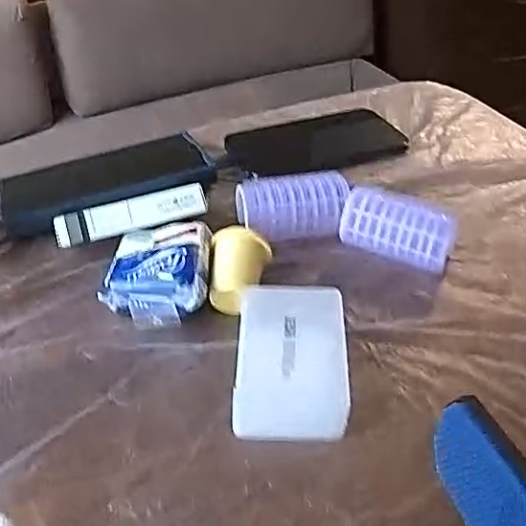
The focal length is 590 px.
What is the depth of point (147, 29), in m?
1.35
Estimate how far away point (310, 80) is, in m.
1.52
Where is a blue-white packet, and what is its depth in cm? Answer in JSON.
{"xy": [156, 274], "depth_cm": 30.3}
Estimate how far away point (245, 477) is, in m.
0.24
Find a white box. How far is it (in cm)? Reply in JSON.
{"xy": [133, 216], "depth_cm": 34.0}
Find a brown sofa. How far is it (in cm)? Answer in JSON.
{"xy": [25, 82], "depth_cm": 130.0}
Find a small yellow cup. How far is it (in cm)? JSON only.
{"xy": [238, 262], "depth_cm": 31.1}
